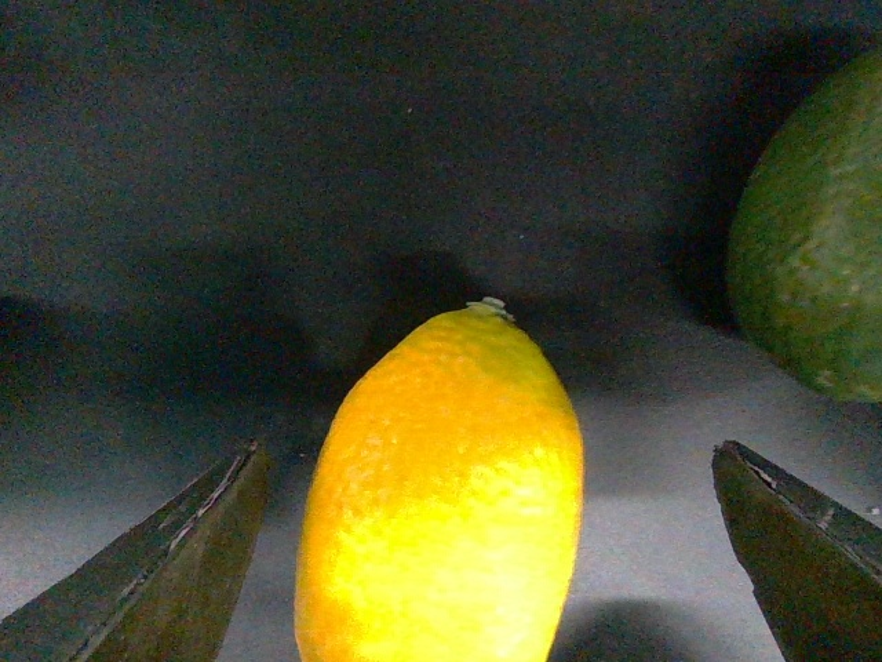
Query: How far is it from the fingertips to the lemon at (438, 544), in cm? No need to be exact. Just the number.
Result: 2
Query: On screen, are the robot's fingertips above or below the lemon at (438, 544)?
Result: above
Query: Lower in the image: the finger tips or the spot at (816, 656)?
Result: the spot at (816, 656)
